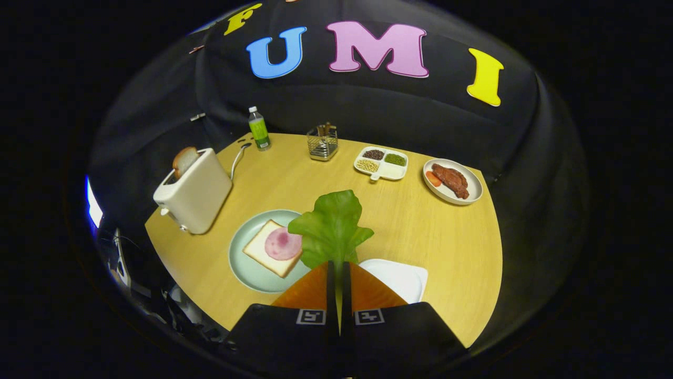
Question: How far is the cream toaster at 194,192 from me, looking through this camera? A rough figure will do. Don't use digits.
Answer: Twelve inches

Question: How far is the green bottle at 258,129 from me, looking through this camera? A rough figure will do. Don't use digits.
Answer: Twenty-two inches

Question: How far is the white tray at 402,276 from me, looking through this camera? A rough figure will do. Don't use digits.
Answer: Ten inches

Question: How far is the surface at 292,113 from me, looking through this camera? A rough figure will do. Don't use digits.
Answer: Twenty-six inches

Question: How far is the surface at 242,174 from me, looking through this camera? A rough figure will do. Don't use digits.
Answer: Twenty-one inches

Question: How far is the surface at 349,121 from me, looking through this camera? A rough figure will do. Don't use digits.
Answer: Twenty-four inches

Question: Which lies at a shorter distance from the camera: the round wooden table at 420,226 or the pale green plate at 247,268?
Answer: The pale green plate

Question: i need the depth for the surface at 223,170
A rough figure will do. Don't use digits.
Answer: Sixteen inches

